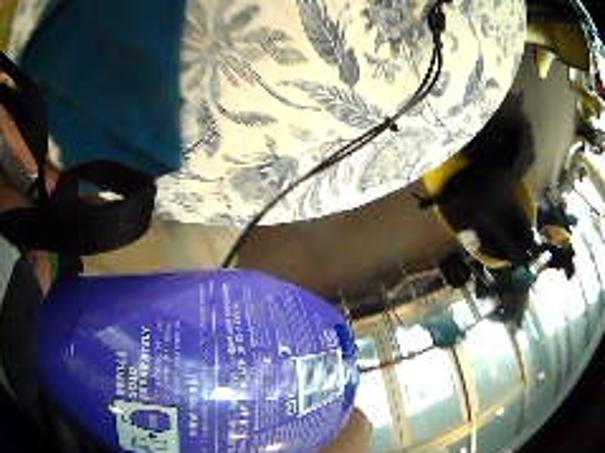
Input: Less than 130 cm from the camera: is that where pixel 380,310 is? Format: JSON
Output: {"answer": false}
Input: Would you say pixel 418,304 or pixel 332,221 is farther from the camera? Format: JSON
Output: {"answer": "pixel 418,304"}
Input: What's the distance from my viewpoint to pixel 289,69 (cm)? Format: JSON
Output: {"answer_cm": 12.2}
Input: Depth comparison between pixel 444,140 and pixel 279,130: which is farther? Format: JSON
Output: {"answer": "pixel 444,140"}
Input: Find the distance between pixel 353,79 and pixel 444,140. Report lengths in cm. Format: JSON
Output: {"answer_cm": 15.6}
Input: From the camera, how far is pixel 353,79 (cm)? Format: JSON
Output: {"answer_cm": 13.4}
